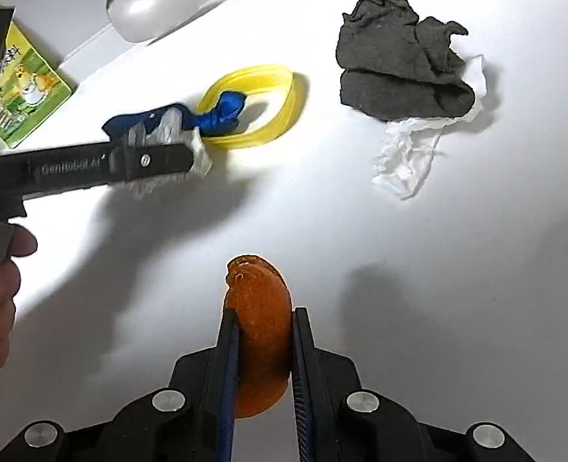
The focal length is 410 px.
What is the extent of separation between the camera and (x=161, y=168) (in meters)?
0.205

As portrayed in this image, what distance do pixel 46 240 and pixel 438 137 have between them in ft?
1.036

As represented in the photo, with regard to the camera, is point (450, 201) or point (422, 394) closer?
point (422, 394)

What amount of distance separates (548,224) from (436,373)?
88 mm

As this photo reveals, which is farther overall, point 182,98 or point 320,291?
point 182,98

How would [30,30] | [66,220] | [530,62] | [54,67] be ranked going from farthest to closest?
[54,67], [30,30], [66,220], [530,62]

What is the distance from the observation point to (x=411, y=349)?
0.542 ft

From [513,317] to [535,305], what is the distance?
1.2 centimetres

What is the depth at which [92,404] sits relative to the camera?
0.691 ft

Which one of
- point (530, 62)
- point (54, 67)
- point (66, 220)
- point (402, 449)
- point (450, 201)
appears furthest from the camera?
point (54, 67)

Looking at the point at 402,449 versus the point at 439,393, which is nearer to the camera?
the point at 402,449

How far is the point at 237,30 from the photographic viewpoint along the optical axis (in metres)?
0.363

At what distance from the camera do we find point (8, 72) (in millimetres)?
403

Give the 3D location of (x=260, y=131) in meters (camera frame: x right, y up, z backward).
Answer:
(-0.015, 0.064, -0.257)

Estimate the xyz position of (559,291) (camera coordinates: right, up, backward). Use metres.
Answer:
(0.122, -0.027, -0.149)

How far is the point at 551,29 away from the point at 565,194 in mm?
145

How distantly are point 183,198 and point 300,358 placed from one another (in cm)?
19.4

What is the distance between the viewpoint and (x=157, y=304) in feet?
0.755

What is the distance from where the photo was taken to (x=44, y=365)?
0.241m

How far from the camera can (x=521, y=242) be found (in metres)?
0.167

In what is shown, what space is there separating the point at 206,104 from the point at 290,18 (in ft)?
0.415

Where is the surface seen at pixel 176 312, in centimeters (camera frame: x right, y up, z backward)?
(-6.0, -4.6, -22.2)

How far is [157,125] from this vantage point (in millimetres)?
245
